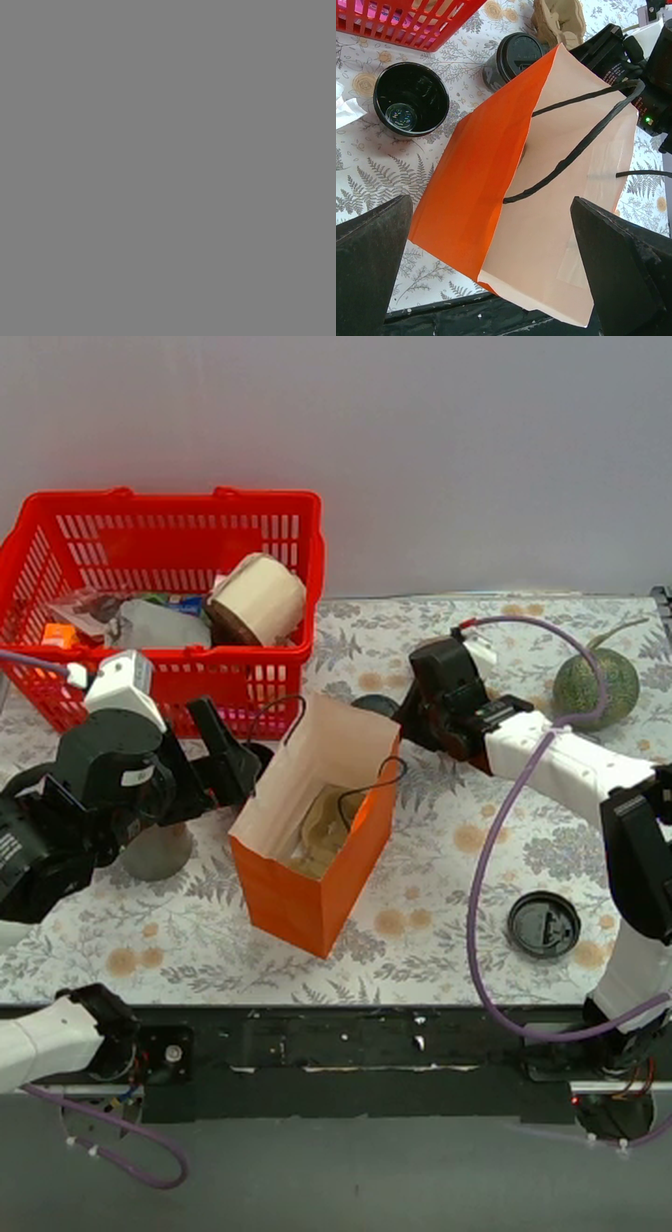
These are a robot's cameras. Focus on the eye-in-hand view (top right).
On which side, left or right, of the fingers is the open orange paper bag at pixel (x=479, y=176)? left
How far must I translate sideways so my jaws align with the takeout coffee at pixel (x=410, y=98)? 12.3 centimetres left
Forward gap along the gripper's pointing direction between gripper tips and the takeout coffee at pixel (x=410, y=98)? 25.5 centimetres
